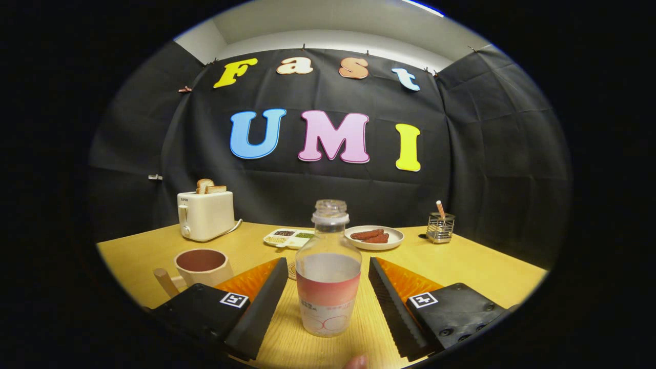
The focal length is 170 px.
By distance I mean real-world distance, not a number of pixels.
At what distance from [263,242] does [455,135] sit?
116.8cm

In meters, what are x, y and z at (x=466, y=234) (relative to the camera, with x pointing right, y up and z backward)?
(0.728, -0.272, -0.675)

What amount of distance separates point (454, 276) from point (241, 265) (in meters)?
0.43

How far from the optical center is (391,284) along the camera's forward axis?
0.10 m

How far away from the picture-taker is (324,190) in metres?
0.76

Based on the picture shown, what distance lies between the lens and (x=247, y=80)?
711mm

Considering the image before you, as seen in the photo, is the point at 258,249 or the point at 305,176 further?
the point at 305,176

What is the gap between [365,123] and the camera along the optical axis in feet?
2.54

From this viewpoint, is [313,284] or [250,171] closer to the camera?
[313,284]

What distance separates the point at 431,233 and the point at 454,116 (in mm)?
904

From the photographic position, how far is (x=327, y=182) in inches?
29.80

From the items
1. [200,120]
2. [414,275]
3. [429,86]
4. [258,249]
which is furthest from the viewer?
[429,86]

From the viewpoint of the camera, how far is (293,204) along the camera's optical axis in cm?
74.7

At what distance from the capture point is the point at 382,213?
0.78 meters

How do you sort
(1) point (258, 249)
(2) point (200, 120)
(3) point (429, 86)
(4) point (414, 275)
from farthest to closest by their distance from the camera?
(3) point (429, 86)
(2) point (200, 120)
(1) point (258, 249)
(4) point (414, 275)

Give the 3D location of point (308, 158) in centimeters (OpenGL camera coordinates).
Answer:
(-11.2, 17.3, -74.8)

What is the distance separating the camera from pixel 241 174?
2.377 ft

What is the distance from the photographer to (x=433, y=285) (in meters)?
0.08

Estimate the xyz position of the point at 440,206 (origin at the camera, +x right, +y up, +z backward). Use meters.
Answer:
(0.311, -0.052, -0.414)

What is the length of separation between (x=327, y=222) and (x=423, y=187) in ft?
2.73

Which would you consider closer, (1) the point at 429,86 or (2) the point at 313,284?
(2) the point at 313,284

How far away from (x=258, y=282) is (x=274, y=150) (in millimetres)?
737

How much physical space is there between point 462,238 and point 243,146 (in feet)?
3.47
